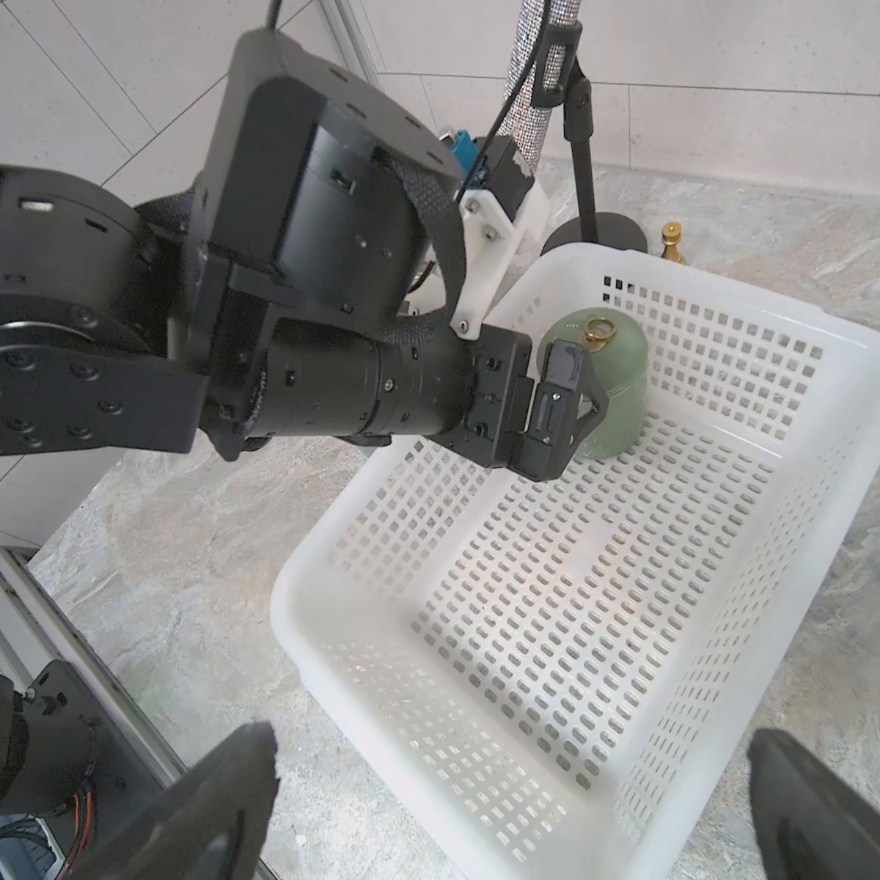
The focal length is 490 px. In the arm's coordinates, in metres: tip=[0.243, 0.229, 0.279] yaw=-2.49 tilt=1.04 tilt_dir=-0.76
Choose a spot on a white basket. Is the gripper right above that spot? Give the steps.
White basket: at (537, 639)
Where the gripper would land: (622, 777)
Offset right in the image ~ -0.052 m
Offset up in the image ~ 0.081 m
Image right, in the arm's axes = (cos(yaw), sin(yaw)) = (cos(-2.49), sin(-2.49)) = (-0.795, -0.606)
Image up, in the arm's axes = (-sin(yaw), cos(yaw)) = (0.606, -0.795)
Move = offset right * image right + offset up * image up = -0.052 * (-0.795, -0.606) + 0.081 * (0.606, -0.795) = (0.090, -0.033) m
Target = tip + move = (0.243, 0.229) + (0.090, -0.033) = (0.333, 0.196) m
Length of the move = sqrt(0.090**2 + (-0.033)**2) = 0.096 m
Lined up (within 0.02 m)? 0.096 >= 0.02, so no
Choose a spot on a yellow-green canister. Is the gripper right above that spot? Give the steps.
Yellow-green canister: at (600, 328)
Where the gripper would land: (622, 777)
Offset right in the image ~ 0.020 m (as if seen from straight overhead; perspective puts the point's pixel left of the landing spot)
Offset up in the image ~ 0.257 m
Image right, in the arm's axes = (cos(yaw), sin(yaw)) = (cos(-2.49), sin(-2.49)) = (-0.795, -0.606)
Image up, in the arm's axes = (-sin(yaw), cos(yaw)) = (0.606, -0.795)
Move = offset right * image right + offset up * image up = 0.020 * (-0.795, -0.606) + 0.257 * (0.606, -0.795) = (0.140, -0.216) m
Target = tip + move = (0.243, 0.229) + (0.140, -0.216) = (0.383, 0.013) m
Length of the move = sqrt(0.140**2 + (-0.216)**2) = 0.257 m
Lined up (within 0.02 m)? 0.257 >= 0.02, so no
